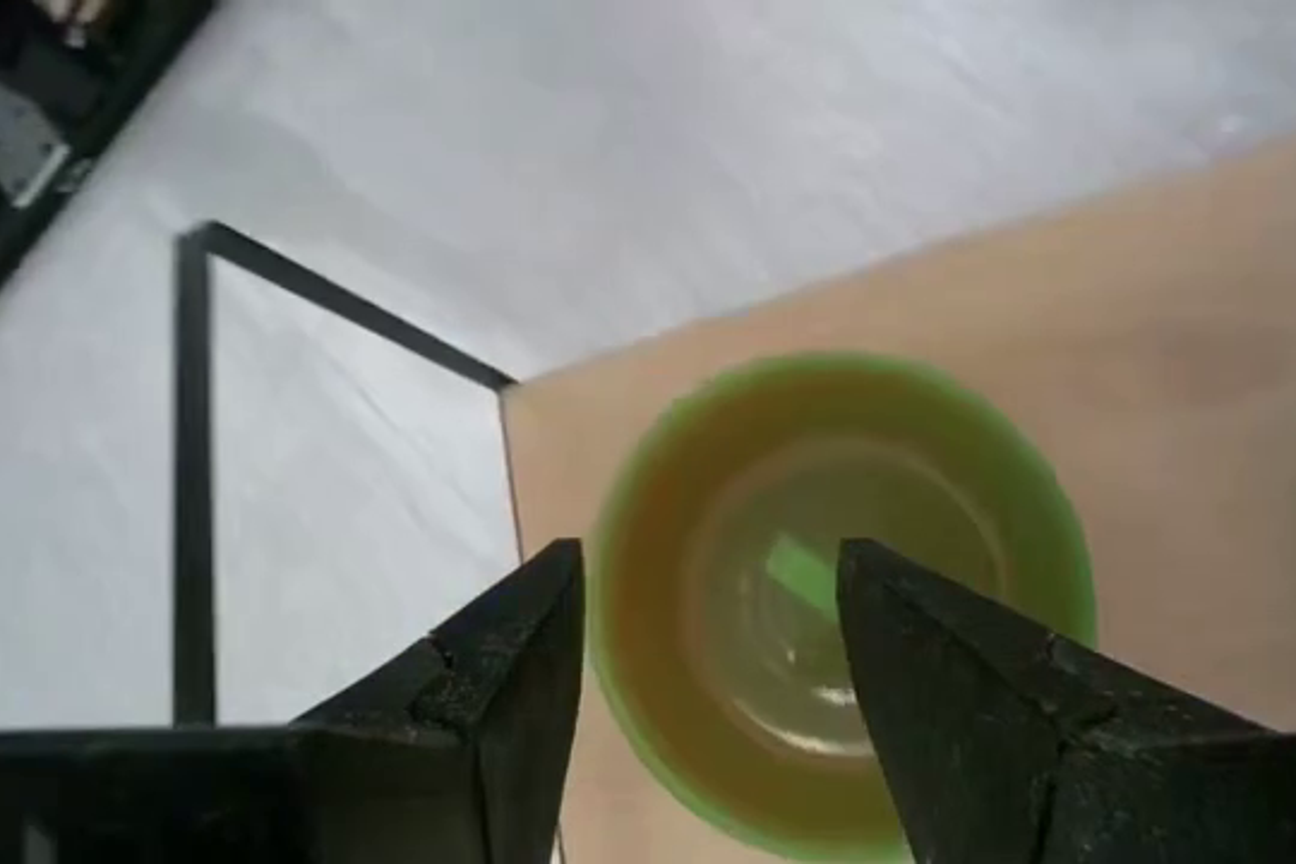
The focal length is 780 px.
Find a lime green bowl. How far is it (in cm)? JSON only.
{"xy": [822, 447], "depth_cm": 20.1}
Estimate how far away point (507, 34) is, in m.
0.419
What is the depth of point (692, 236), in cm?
34.5
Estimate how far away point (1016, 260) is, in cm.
24.2
